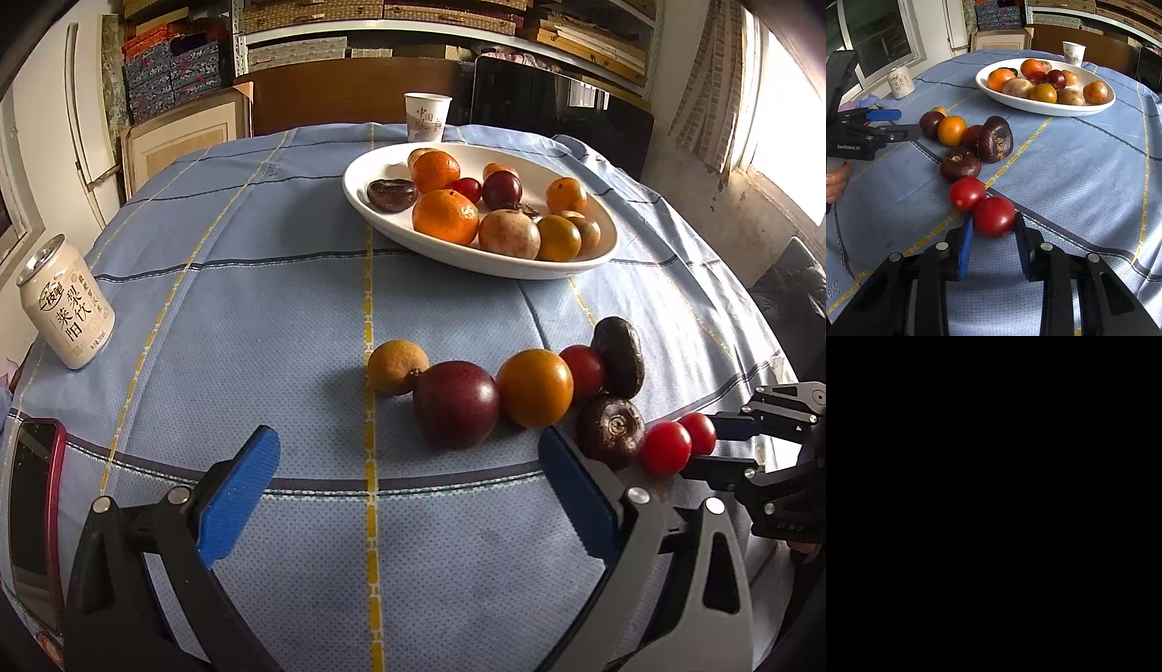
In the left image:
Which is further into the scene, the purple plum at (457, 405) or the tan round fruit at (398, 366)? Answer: tan round fruit
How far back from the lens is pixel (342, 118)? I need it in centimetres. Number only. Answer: 100.8
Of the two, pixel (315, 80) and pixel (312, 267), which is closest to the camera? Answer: pixel (312, 267)
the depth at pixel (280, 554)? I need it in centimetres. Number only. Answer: 10.4
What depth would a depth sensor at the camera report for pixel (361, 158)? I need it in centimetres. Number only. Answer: 27.6
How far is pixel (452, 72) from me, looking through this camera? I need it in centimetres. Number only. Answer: 91.0
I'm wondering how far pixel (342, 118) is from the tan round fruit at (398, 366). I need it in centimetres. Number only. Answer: 125.9
